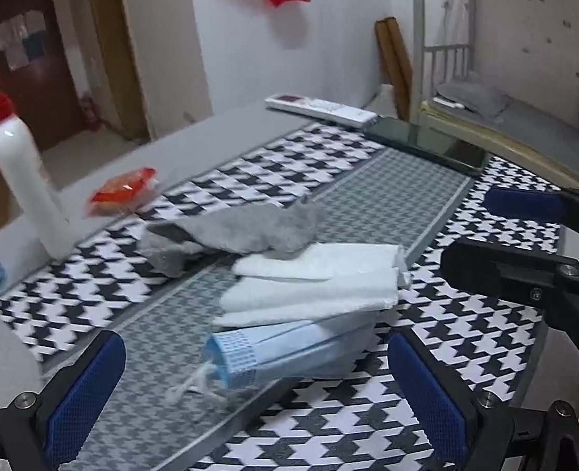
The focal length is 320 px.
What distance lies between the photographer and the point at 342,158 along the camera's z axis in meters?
0.366

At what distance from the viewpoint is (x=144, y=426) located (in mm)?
147

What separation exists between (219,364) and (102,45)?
277.0 cm

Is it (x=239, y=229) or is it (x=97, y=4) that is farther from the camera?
(x=97, y=4)

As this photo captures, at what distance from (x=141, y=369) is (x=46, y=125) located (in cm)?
378.0

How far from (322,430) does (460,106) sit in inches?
60.10

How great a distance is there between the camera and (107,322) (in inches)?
7.99

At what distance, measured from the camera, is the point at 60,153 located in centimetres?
254.9

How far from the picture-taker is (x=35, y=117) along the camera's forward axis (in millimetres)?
2469

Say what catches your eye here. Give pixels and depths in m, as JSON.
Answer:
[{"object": "grey sock", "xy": [233, 234], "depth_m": 0.245}, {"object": "folded white cloth", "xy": [315, 287], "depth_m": 0.173}, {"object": "blue face mask", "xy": [295, 353], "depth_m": 0.131}]

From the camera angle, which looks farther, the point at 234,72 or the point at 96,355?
the point at 234,72

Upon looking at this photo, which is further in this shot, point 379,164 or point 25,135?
point 379,164

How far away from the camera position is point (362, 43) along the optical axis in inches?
70.44

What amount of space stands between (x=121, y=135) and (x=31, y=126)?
1.262 meters

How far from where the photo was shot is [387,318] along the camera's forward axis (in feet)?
0.656

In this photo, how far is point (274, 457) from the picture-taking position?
13.6 centimetres

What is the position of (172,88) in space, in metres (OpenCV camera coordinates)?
(-0.597, -0.776, 1.461)

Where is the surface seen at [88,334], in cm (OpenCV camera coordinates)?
(-14.8, 7.5, 19.4)
